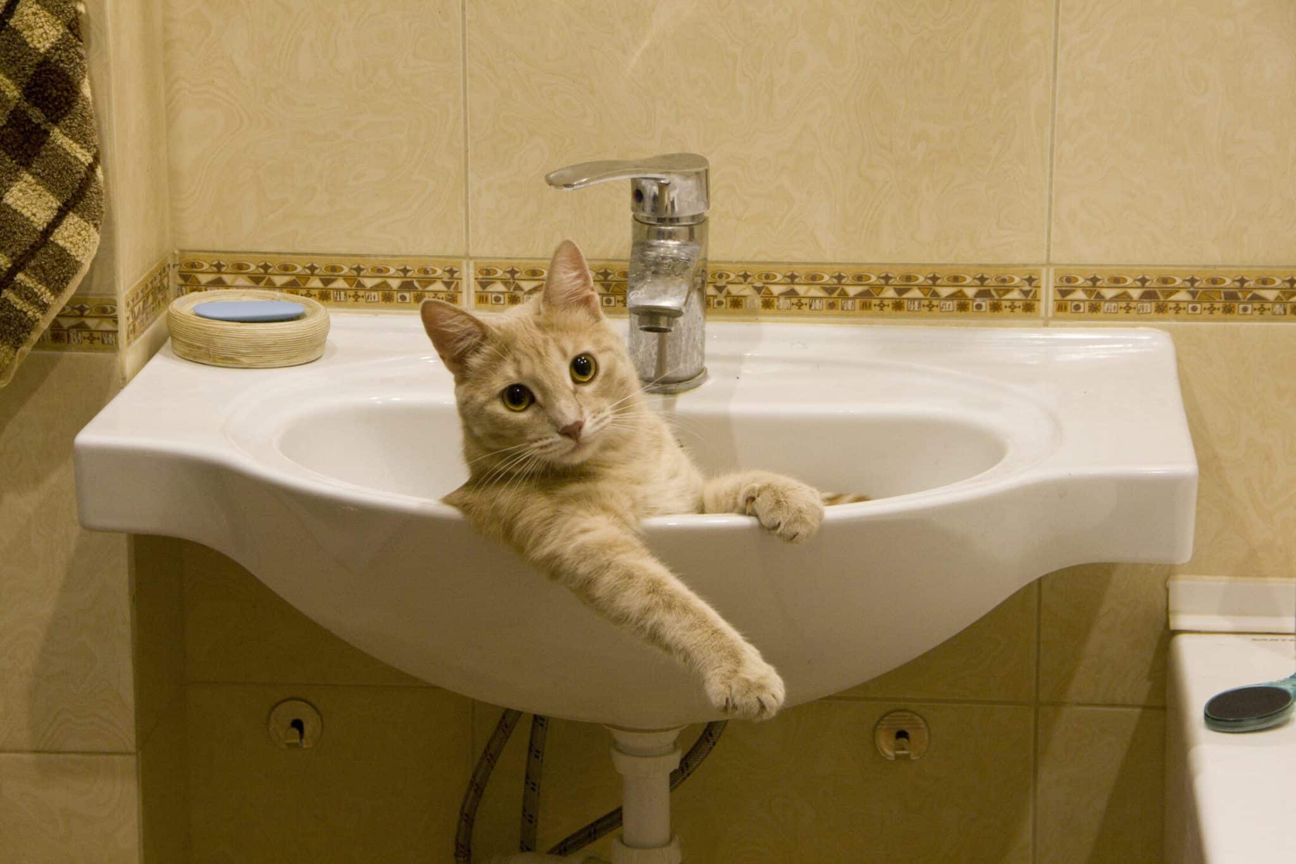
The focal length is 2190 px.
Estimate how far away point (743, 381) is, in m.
1.413
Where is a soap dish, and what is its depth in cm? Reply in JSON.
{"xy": [247, 335], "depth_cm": 137.2}
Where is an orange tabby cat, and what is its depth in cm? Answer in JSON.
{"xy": [600, 475], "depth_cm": 122.1}
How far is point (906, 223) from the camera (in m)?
1.443
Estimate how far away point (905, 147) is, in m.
1.428
